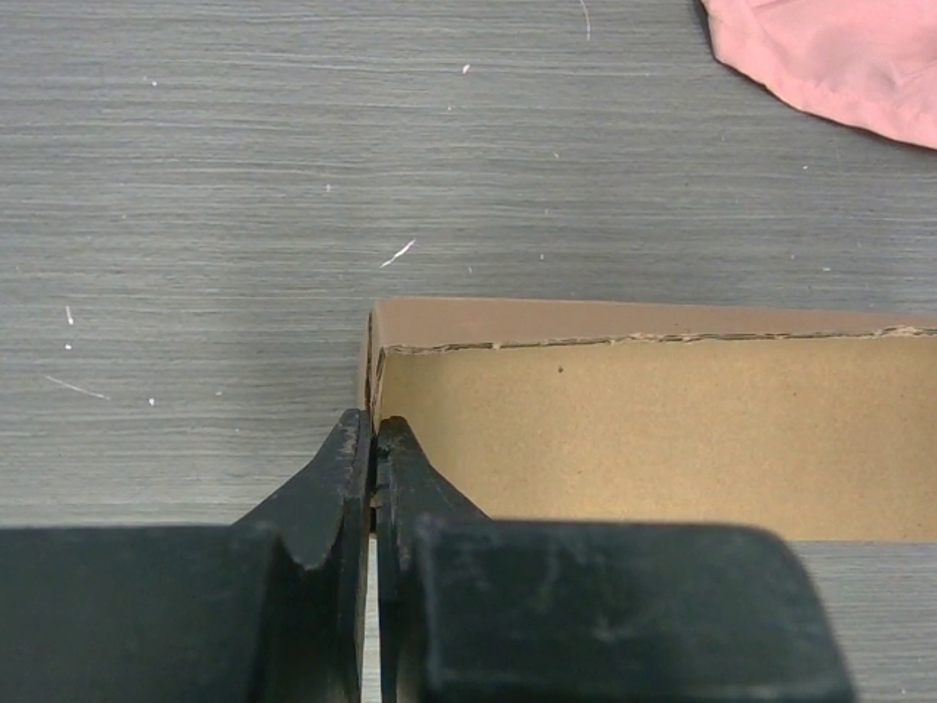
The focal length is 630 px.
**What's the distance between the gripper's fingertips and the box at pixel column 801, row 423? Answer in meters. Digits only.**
0.132

